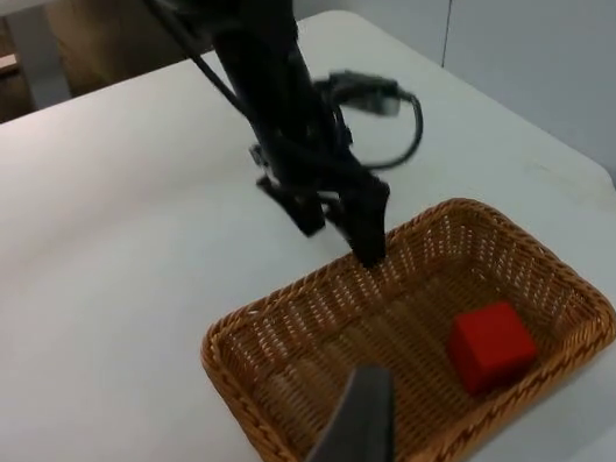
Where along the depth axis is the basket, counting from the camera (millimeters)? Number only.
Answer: 588
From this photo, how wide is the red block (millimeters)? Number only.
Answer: 66
